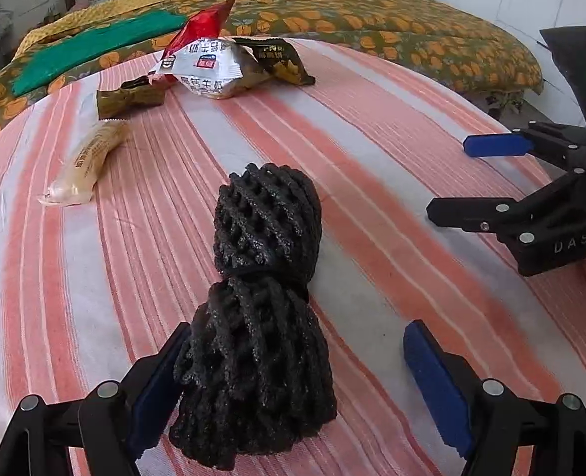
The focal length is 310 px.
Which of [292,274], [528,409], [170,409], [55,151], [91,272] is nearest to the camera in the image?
[528,409]

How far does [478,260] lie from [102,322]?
0.198 metres

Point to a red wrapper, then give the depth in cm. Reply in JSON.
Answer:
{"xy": [202, 27], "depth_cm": 22.2}

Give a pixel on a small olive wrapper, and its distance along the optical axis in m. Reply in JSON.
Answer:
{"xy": [130, 98], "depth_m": 0.227}

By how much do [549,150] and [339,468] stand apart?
23.6cm

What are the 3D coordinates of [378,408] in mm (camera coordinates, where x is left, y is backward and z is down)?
(-33, -103, 66)

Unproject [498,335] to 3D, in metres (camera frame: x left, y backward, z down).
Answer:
(-0.101, -0.121, 0.047)

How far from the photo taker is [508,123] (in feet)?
4.184

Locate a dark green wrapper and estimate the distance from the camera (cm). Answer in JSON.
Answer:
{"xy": [278, 59], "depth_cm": 24.5}

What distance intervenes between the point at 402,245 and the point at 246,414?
11.5 cm

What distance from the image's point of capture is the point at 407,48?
1.816ft

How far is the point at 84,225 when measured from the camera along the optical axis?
0.157m

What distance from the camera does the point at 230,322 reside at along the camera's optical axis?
0.087 meters

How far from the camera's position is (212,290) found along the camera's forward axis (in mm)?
98

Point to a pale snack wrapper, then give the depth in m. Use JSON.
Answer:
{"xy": [87, 161], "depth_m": 0.161}

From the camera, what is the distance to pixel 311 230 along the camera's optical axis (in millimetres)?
117

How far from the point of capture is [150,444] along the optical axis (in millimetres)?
64

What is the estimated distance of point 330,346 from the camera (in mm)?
120

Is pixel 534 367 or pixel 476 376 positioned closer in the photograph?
pixel 476 376

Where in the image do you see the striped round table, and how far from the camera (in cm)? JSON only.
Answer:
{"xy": [403, 174], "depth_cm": 19.3}

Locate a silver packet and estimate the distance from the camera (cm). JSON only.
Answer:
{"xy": [207, 66], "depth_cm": 22.0}

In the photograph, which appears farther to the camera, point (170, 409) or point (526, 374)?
point (526, 374)

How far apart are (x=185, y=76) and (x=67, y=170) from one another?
0.127 meters
